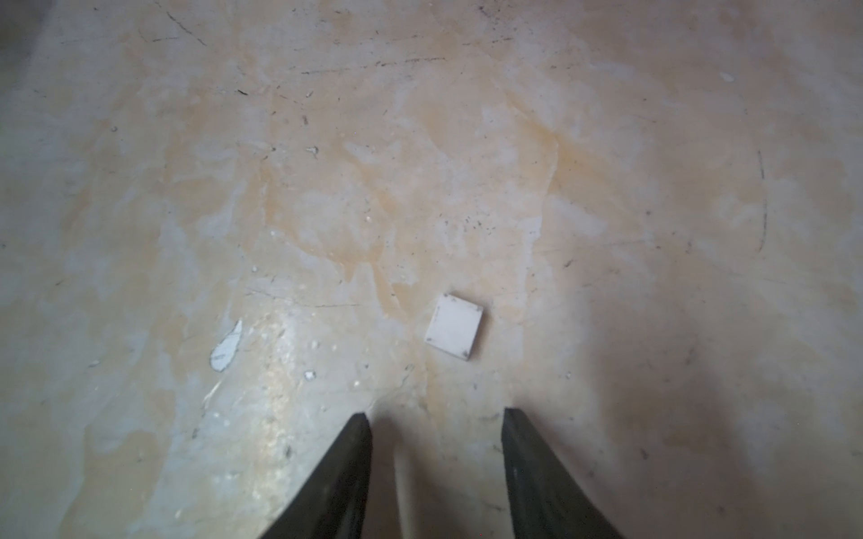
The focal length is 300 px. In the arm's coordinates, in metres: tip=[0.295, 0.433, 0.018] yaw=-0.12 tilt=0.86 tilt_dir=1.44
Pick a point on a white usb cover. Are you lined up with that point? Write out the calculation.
White usb cover: at (453, 326)
Spot straight below the gripper: (435, 435)
Error right in the image ≈ 0.006 m
Error up in the image ≈ 0.034 m
Image right, in the arm's axes = (cos(yaw), sin(yaw)) = (cos(-0.12), sin(-0.12)) = (0.993, -0.120)
Image up, in the arm's axes = (-sin(yaw), cos(yaw)) = (0.120, 0.993)
Move = error right × image right + error up × image up = 0.006 × (0.993, -0.120) + 0.034 × (0.120, 0.993) = (0.010, 0.033) m
Goal = tip + move = (0.295, 0.433) + (0.010, 0.033) = (0.305, 0.466) m
Length of the move = √(0.010² + 0.033²) = 0.034 m
Lined up (within 0.02 m)? 0.034 ≥ 0.02, so no
